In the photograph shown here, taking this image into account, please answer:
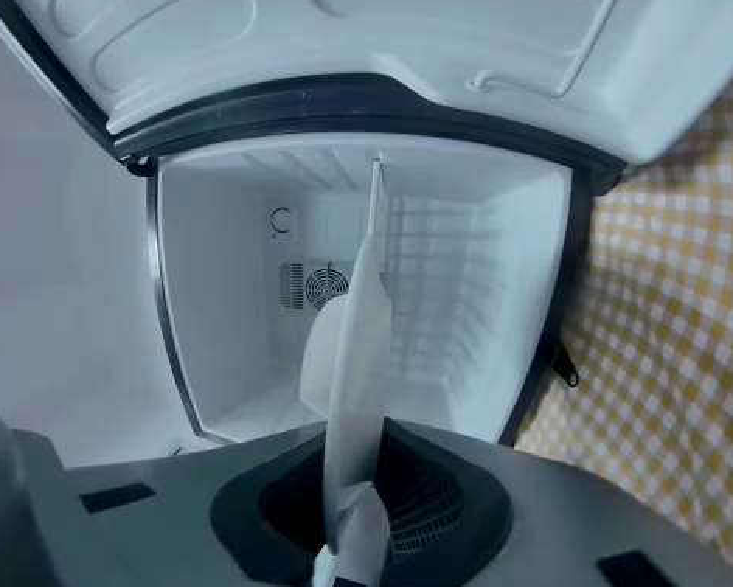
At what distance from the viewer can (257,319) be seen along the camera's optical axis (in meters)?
0.416

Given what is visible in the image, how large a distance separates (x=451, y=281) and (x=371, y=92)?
0.325m

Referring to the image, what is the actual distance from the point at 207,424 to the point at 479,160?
1.547 ft

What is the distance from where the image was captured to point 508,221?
0.841 feet

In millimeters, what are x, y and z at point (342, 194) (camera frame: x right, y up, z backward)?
(-40, 164, -375)

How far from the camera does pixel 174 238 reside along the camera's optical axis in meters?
0.232

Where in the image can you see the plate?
[353,361]

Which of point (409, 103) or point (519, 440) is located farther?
point (519, 440)

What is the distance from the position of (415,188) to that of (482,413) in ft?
1.055

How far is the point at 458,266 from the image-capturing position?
1.255ft

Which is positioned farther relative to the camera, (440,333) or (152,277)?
(440,333)

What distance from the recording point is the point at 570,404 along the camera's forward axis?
0.580 ft

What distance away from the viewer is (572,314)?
19.3 centimetres

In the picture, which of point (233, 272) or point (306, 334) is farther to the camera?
point (306, 334)

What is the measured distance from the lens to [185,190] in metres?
0.231

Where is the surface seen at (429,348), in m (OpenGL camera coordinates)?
(0.118, -0.103, -0.425)

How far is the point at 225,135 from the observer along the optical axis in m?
0.160

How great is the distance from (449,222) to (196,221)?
0.371 metres
